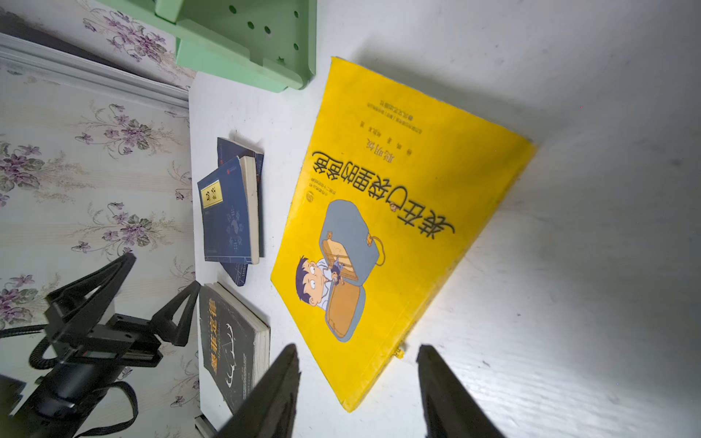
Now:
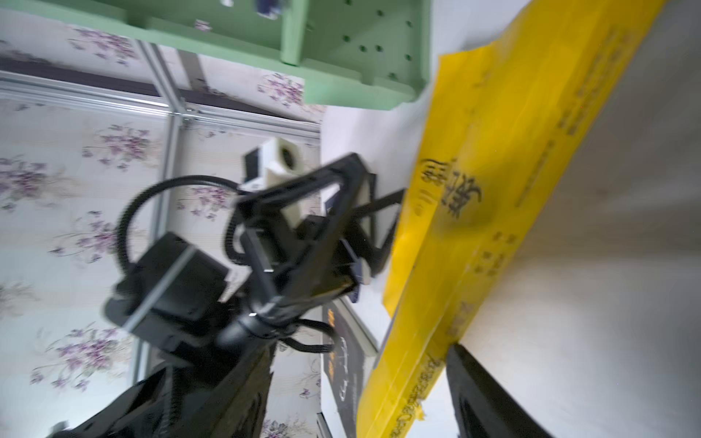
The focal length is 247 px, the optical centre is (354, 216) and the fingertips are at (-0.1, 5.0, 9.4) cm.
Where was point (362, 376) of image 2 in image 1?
[253, 352]
